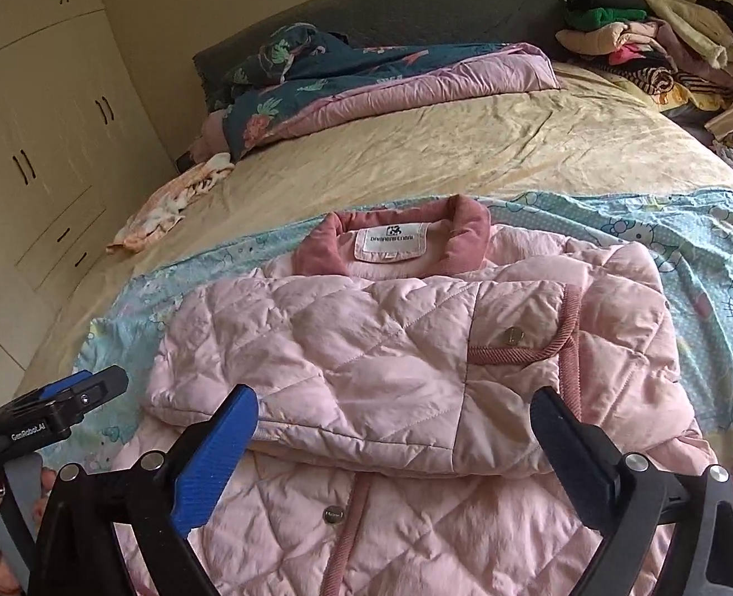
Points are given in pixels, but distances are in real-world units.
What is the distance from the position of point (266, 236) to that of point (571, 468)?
1.808ft

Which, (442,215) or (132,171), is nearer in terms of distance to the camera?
(442,215)

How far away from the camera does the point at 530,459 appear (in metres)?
0.156

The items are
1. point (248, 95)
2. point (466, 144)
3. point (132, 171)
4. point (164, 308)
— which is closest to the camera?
point (164, 308)

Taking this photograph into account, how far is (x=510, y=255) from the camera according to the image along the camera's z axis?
1.071ft

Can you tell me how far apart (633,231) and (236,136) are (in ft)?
4.281

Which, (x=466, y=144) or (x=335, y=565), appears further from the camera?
(x=466, y=144)

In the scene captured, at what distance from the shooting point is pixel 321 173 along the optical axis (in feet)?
2.446

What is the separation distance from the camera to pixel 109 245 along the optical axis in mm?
956

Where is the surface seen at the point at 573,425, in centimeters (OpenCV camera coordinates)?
(5.8, 3.7, 8.0)

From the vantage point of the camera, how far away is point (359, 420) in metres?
0.211

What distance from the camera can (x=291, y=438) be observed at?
21.6cm

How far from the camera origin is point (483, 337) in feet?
0.747

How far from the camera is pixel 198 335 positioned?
33.0cm

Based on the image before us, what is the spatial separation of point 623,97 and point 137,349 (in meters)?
1.297

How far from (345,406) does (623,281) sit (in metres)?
0.241

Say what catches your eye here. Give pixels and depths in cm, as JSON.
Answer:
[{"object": "white label", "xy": [391, 249], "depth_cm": 40.8}]

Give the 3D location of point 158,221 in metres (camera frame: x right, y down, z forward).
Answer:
(-0.660, -0.236, 0.912)
